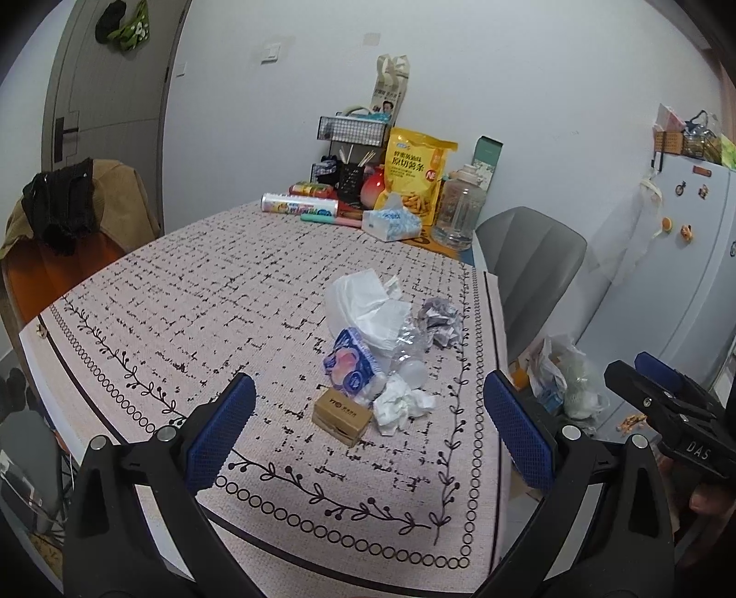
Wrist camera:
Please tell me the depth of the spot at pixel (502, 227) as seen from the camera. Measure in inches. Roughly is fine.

39 inches

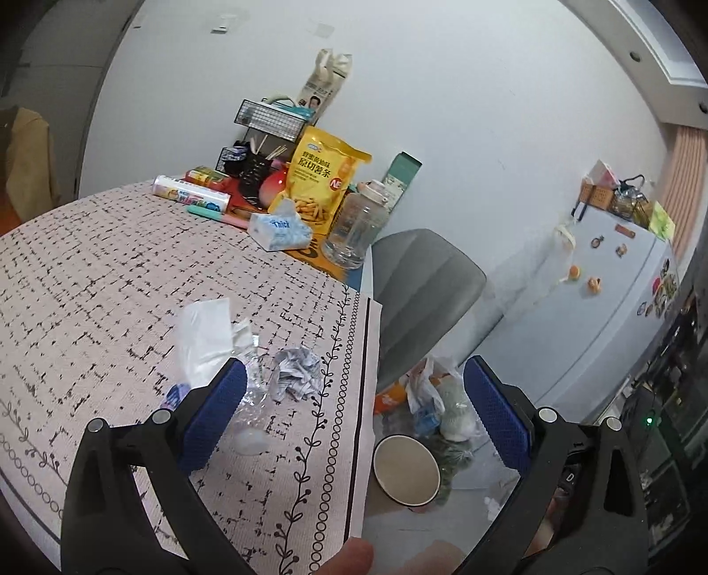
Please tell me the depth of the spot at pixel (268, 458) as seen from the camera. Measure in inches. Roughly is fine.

9 inches

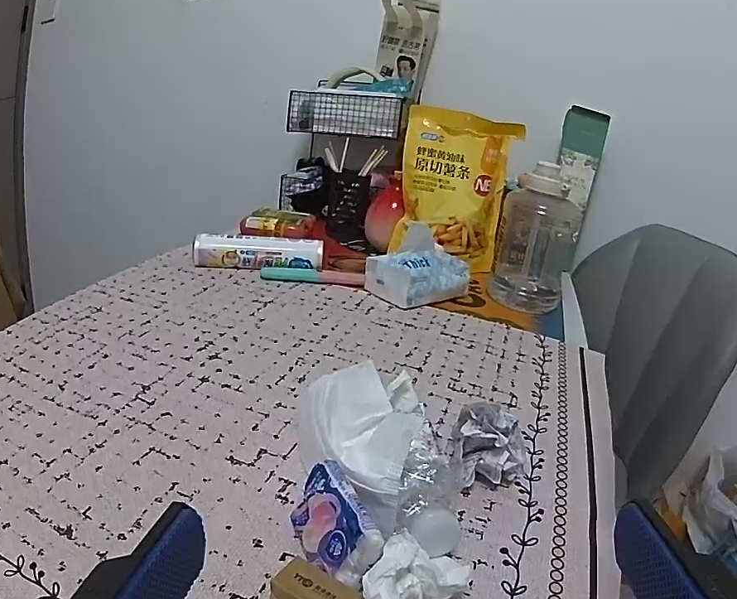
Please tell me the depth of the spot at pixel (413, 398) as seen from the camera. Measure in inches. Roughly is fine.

15 inches

